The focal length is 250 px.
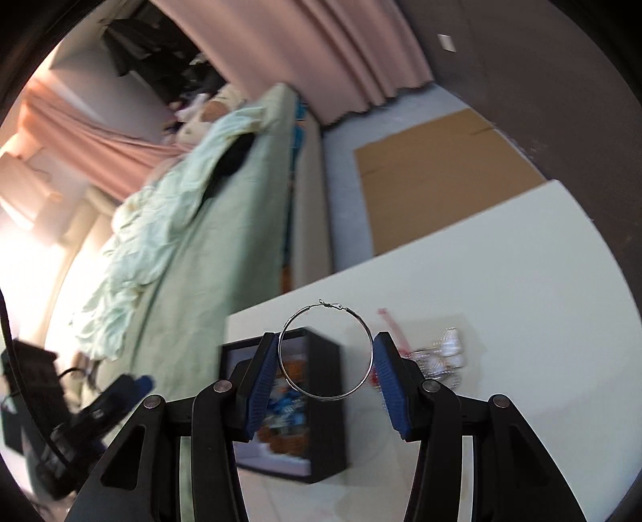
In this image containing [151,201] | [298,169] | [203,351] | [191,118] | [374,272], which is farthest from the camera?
[191,118]

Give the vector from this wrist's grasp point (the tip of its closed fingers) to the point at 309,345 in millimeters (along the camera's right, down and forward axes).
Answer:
(-12, 12, 42)

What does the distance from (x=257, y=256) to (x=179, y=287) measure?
0.664 ft

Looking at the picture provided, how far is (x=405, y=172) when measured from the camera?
89.2cm

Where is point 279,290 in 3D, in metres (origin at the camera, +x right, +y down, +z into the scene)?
(-0.085, 0.026, 0.459)

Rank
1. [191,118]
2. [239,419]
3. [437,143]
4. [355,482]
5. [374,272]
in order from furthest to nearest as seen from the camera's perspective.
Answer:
[191,118] > [437,143] > [374,272] > [355,482] > [239,419]

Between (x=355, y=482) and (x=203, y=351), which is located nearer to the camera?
(x=355, y=482)

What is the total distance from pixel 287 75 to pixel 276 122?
64.6 cm

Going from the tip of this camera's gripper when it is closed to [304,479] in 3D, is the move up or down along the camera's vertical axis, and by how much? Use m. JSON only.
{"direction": "down", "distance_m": 0.097}

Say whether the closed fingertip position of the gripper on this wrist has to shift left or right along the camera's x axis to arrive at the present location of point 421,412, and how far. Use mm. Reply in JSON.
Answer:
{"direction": "right", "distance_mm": 29}

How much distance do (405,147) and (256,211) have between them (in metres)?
0.824

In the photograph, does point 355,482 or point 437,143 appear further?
point 437,143

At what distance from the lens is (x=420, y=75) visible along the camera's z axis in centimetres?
100.4

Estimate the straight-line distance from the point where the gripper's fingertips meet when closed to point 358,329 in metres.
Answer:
0.094

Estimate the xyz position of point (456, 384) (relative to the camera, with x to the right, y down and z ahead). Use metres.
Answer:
(0.097, 0.079, 0.151)

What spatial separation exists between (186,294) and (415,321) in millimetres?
426

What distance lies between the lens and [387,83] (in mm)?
1065

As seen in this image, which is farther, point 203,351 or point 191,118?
point 191,118

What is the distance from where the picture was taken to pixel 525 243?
0.159 metres

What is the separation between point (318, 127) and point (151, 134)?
143.5 cm

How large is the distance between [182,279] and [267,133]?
1.716 feet

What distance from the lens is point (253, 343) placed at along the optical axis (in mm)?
204

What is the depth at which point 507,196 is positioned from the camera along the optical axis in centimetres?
60.5

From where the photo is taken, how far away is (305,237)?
635 mm

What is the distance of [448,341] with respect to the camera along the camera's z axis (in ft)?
0.555

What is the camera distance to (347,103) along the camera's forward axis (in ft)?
3.921

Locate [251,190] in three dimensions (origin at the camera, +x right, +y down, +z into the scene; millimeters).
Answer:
(-164, -193, 515)
